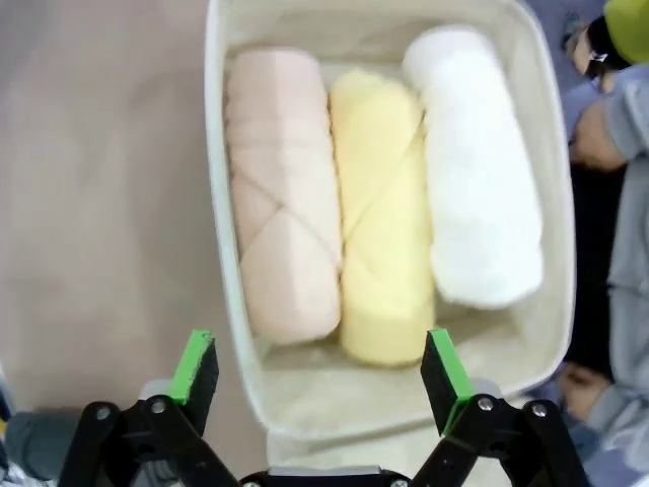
the pale yellow towel near [377, 116] depth value ... 24.4 centimetres
grip width for the pale yellow towel near [377, 116] ... 6.3 centimetres
